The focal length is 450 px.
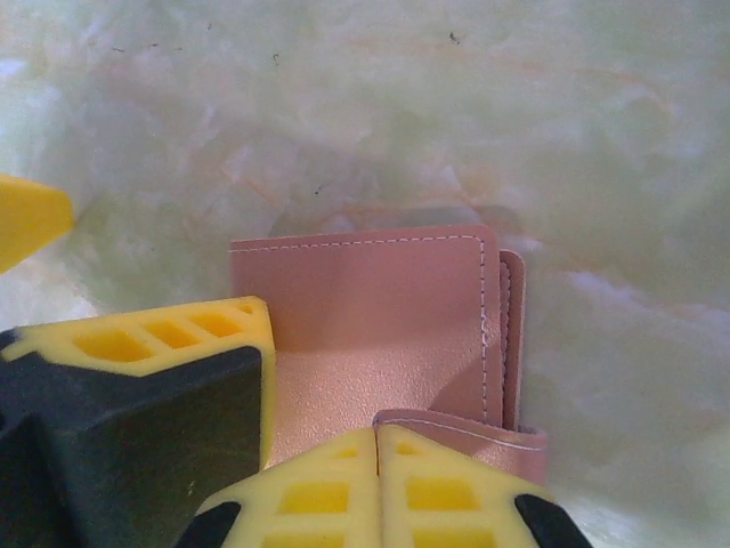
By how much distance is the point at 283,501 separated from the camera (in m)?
0.07

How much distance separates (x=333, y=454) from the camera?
78 mm

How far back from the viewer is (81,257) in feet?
0.54

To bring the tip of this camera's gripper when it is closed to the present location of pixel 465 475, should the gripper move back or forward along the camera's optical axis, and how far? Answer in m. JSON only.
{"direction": "back", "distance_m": 0.022}

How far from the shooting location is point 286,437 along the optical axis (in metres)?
0.12

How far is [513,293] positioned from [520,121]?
1.64 inches

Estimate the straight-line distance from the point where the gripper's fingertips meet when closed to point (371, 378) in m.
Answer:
0.02

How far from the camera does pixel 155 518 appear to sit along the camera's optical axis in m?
0.07

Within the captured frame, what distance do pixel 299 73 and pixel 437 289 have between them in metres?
0.08

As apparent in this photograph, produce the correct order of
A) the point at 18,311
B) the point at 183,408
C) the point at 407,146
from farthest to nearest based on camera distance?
the point at 18,311 > the point at 407,146 > the point at 183,408

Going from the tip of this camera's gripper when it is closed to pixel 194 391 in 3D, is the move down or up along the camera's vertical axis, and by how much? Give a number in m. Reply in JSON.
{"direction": "up", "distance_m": 0.018}

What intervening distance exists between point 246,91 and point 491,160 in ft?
0.26

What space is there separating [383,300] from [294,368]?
3.1 centimetres

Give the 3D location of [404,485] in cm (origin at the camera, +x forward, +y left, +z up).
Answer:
(6.9, -0.6, -3.3)

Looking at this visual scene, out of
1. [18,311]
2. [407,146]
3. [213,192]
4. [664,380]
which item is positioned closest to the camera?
[664,380]

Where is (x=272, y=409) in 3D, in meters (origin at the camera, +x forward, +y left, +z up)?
(0.094, 0.020, -0.028)

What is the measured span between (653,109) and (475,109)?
39 millimetres

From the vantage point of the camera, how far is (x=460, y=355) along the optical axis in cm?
10.3

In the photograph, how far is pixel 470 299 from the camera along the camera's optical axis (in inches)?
4.03

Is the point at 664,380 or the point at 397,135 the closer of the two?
the point at 664,380

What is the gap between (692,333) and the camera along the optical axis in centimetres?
9.4

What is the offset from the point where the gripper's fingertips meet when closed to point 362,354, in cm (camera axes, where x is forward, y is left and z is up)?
(1.9, 0.3, 1.6)

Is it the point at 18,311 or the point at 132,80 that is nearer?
the point at 132,80

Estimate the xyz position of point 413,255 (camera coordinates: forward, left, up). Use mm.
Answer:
(107, -11, 5)

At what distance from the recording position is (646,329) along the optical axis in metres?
0.10

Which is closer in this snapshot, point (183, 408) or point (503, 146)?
point (183, 408)

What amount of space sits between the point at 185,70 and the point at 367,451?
0.437ft
